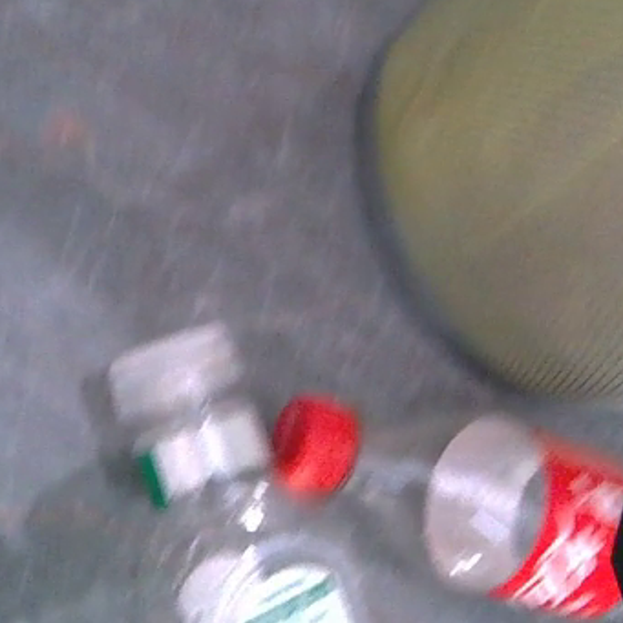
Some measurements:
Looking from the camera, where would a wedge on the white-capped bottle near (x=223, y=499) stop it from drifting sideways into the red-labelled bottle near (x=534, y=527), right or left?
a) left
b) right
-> b) right
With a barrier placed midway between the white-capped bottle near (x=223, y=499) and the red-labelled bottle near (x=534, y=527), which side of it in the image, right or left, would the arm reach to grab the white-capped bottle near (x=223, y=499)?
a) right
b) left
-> b) left
